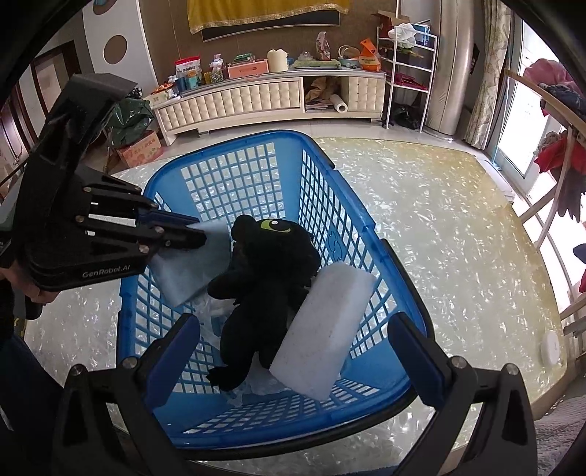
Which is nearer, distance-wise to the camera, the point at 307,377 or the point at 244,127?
the point at 307,377

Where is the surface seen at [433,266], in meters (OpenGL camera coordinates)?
(0.181, -0.023, -0.254)

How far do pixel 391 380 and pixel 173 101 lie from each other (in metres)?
1.793

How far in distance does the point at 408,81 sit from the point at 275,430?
1849 millimetres

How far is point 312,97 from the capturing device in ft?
4.528

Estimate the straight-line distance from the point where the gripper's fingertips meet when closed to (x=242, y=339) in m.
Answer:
0.051

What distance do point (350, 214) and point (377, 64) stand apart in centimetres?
154.0

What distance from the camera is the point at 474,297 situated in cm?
22.1

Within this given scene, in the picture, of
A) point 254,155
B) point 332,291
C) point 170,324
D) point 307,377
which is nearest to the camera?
point 307,377

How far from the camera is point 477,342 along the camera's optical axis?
0.187 meters

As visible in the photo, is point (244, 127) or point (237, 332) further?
point (244, 127)

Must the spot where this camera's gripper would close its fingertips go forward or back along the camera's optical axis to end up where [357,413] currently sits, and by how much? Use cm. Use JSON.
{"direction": "back", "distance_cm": 5.3}

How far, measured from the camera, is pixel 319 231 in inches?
8.96

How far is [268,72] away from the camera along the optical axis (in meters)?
1.108

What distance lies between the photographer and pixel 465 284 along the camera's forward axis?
0.765 ft

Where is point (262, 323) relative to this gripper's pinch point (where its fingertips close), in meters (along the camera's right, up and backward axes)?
(-0.024, -0.016, -0.021)

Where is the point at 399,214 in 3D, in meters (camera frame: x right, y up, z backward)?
(0.157, 0.052, -0.311)

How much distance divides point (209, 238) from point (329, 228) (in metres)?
0.105

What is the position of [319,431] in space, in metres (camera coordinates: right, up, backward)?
(0.010, -0.079, -0.073)

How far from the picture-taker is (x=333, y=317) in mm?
123

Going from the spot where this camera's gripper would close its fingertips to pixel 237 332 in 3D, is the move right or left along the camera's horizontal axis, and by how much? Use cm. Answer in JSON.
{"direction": "left", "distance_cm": 4.2}

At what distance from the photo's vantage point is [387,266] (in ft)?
0.397

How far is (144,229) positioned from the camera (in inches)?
4.88

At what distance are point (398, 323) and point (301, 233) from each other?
102 millimetres

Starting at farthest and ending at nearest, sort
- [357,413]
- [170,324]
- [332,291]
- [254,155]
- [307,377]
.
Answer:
[254,155] → [170,324] → [332,291] → [307,377] → [357,413]

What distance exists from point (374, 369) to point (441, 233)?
0.824 ft
